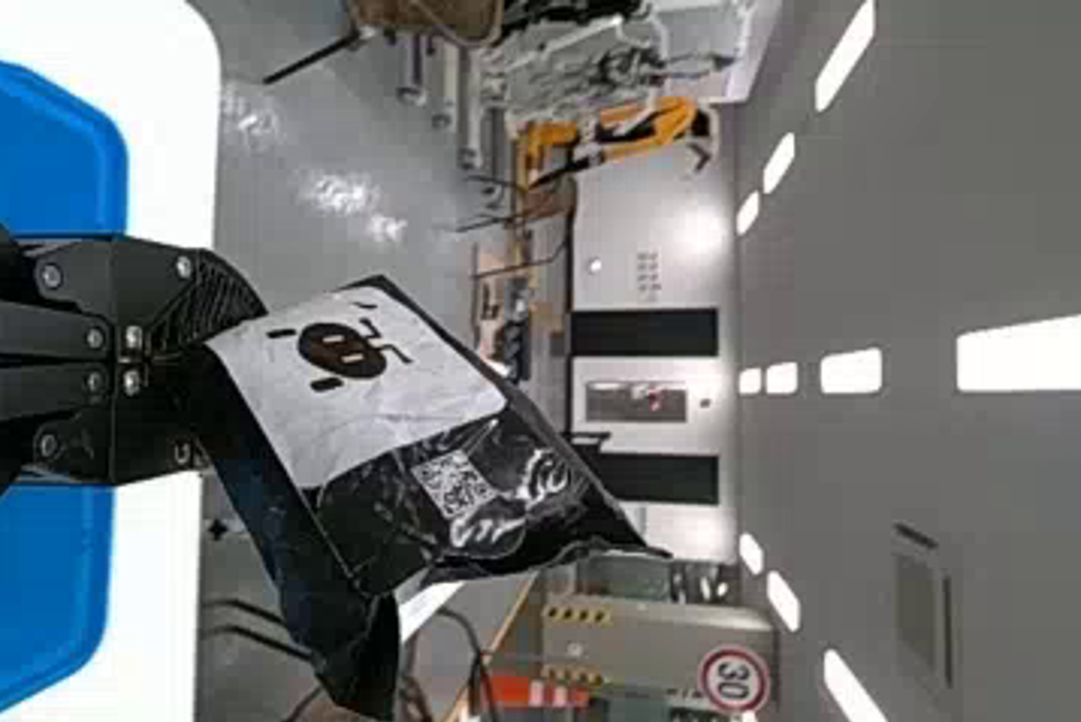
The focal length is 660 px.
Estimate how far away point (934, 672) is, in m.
3.410
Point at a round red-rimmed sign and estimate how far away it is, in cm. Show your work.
Pixel: (732, 672)
Opposite edges: (699, 681), (768, 681)
Size in the image = 768 − 699 = 69 px
True size ≈ 45.0 cm
Depth = focal length × true size ÷ size in the image = 660 × 45.0 ÷ 69 = 430.4 cm
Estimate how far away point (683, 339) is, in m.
8.389
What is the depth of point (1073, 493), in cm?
235.5
